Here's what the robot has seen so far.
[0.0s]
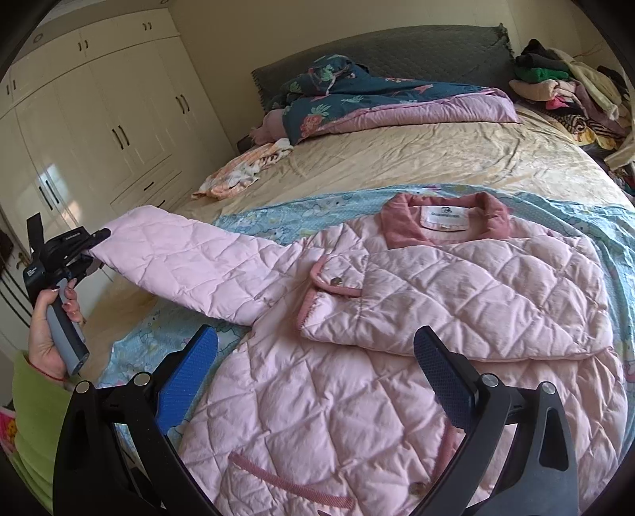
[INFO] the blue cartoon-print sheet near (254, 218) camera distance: 67.8cm
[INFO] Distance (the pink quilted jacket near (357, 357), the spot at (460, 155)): 67.4cm
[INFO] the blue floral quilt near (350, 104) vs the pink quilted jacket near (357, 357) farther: the blue floral quilt
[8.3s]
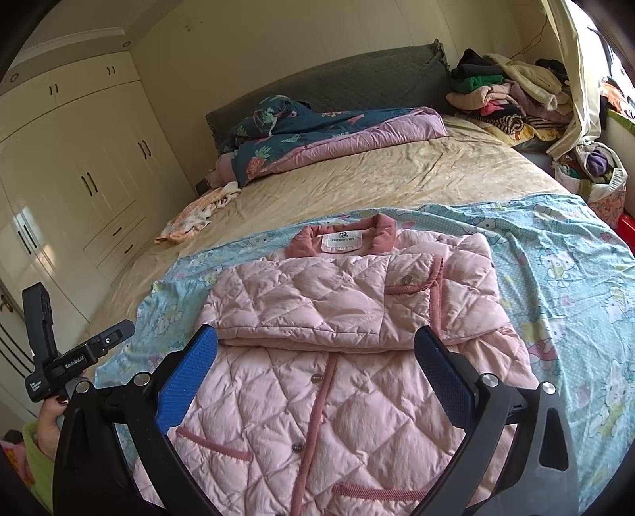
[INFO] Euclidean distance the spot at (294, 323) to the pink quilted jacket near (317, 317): 3.2cm
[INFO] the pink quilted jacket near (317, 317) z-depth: 32.5cm
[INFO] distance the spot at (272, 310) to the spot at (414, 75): 198.5cm
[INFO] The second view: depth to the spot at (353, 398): 25.3cm
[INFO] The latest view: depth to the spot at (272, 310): 35.5cm
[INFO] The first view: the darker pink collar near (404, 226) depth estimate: 38.2cm
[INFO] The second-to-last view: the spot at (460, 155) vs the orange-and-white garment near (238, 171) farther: the orange-and-white garment near (238, 171)
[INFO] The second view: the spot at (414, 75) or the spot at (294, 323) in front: the spot at (294, 323)
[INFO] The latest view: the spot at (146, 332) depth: 55.6cm
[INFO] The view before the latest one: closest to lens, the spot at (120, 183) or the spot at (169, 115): the spot at (120, 183)
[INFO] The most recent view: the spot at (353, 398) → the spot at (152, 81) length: 331.7cm
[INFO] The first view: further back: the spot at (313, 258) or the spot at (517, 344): the spot at (313, 258)
